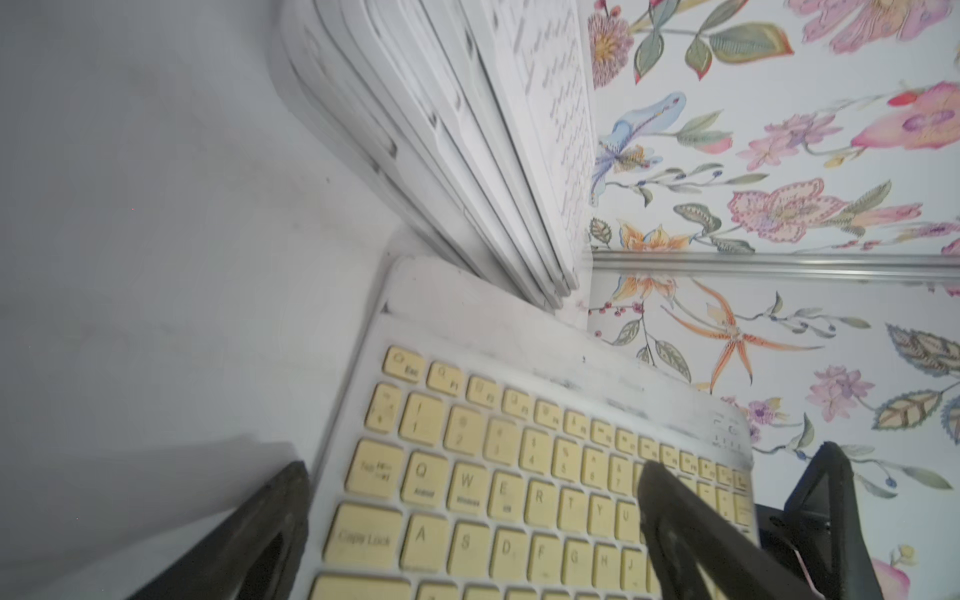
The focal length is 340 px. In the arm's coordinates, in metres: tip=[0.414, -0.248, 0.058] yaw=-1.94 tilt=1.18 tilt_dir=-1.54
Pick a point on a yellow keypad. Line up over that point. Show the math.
Yellow keypad: at (405, 365)
Going straight down, the gripper lands at: (385, 455)
Gap right in the picture ≈ 0.013 m
Gap up in the picture ≈ 0.024 m
Picture right, in the arm's axes = (cos(yaw), sin(yaw)) = (cos(-1.94), sin(-1.94)) = (-0.361, -0.933)
Picture up, in the arm's axes = (-sin(yaw), cos(yaw)) = (0.933, -0.361)
Move = gap right × picture right + gap up × picture up = 0.013 × (-0.361, -0.933) + 0.024 × (0.933, -0.361) = (0.018, -0.021) m
Goal = tip + move = (0.414, -0.248) + (0.018, -0.021) = (0.432, -0.269) m
Length of the move = √(0.018² + (-0.021)²) = 0.028 m
Lined up before the move (within 0.02 m)? 0.028 ≥ 0.02, so no
